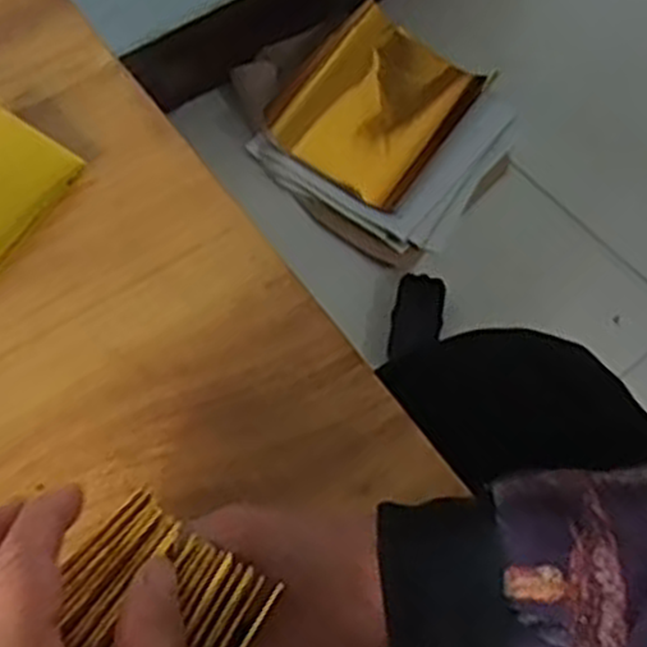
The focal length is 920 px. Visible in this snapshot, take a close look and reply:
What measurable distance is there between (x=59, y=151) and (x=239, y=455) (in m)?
0.197

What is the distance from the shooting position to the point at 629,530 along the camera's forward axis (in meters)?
0.320

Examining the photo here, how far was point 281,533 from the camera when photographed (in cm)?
33.6

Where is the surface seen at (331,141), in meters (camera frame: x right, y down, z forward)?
(0.010, -0.219, 1.097)

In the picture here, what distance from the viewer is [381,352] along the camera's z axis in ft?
3.123

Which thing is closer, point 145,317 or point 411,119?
point 145,317

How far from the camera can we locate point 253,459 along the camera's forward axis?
0.427 meters

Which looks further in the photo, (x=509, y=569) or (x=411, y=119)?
(x=411, y=119)

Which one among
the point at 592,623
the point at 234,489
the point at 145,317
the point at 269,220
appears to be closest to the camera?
the point at 592,623

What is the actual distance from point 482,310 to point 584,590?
66.4 centimetres

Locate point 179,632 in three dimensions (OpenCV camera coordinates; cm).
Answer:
(-4.3, 9.3, 27.8)

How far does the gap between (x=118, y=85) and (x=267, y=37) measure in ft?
2.109

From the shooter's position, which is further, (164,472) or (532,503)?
(164,472)

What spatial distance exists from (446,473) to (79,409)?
0.175 meters

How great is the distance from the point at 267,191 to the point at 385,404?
65.3 cm

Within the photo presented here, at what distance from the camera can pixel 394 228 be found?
3.345 ft

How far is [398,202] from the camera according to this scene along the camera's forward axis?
1.071m

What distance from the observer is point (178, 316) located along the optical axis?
0.461m

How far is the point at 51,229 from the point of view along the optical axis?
1.585 ft

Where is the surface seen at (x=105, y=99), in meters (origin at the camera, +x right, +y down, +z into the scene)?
(-0.126, -0.130, 0.524)

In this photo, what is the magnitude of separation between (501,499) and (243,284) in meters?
0.190

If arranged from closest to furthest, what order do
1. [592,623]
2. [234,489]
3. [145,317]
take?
[592,623] < [234,489] < [145,317]

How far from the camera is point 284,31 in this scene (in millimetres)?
1136
